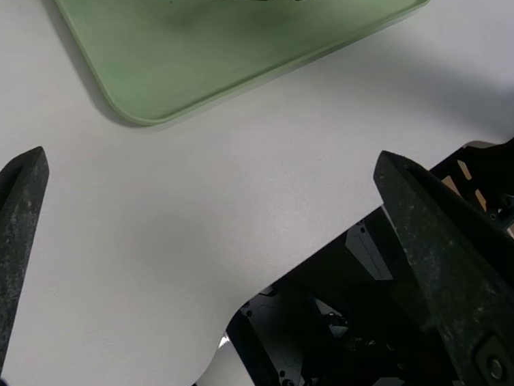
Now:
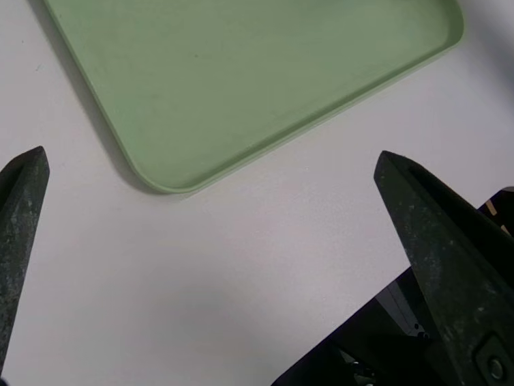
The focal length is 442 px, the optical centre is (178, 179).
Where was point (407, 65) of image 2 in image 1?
[377, 21]
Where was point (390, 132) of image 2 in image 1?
[359, 83]
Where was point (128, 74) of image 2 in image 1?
[106, 14]
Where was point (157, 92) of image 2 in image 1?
[134, 33]
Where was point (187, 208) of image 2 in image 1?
[160, 140]
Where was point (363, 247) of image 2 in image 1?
[331, 187]
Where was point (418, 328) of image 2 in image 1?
[388, 275]
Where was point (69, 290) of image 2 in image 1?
[47, 209]
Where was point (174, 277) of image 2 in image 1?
[147, 203]
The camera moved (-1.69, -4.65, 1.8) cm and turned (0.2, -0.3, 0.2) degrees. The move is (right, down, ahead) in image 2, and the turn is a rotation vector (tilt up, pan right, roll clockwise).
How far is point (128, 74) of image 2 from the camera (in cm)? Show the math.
Same point in image 1: (106, 14)
Lens distortion: small
Corrected for the turn = (106, 14) rotated by (-0.2, 0.3, -0.2) degrees = (108, 16)
Shift in y = 16 - 74 = -58 px
Pixels from centre = 16 - 179 = -163 px
Depth = (focal length × move down - pixels from centre × move ahead) / shift = (442 × (-4.65) - (-163) × 1.8) / (-58) = (-2055.3 - (-293.4)) / (-58) = -1761.9 / (-58) = 30.4 cm
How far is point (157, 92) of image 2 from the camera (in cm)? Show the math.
Same point in image 1: (134, 33)
Lens distortion: small
Corrected for the turn = (134, 33) rotated by (-0.2, 0.3, -0.2) degrees = (136, 35)
Shift in y = 35 - 92 = -57 px
Pixels from centre = 35 - 179 = -144 px
Depth = (focal length × move down - pixels from centre × move ahead) / shift = (442 × (-4.65) - (-144) × 1.8) / (-57) = (-2055.3 - (-259.2)) / (-57) = -1796.1 / (-57) = 31.5 cm
